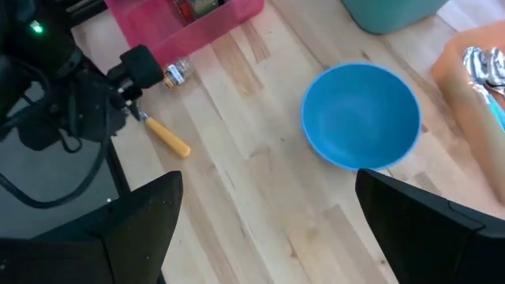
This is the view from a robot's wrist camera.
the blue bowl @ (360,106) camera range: 15.4 inches.
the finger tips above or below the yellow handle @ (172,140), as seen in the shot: Below.
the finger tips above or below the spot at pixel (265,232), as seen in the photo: Above.
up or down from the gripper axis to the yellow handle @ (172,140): Down.
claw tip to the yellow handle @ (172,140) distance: 13.5 inches.
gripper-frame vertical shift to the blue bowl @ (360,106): 1.3 inches down.
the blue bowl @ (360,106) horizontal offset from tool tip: 6.1 inches to the right.
